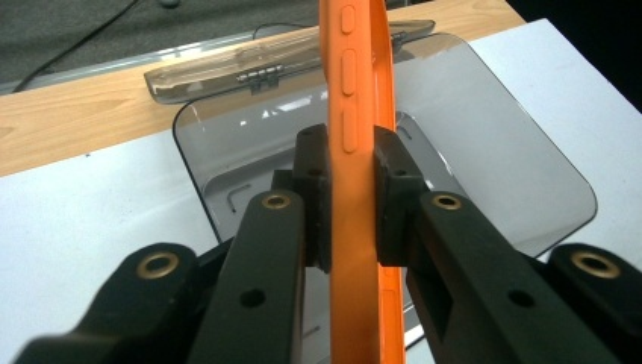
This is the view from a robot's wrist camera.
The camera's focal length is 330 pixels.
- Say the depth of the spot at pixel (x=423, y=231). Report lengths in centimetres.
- It's about 7.5 cm away.
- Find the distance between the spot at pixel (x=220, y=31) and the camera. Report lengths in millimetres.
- Looks like 1214 mm.
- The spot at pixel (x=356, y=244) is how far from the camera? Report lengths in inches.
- Estimated at 3.5 in.
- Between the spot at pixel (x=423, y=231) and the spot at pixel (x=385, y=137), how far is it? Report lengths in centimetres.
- About 3.8 cm, straight-line.
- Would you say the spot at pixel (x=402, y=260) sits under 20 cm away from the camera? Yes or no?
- yes
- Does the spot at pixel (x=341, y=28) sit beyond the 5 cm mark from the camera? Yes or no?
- yes
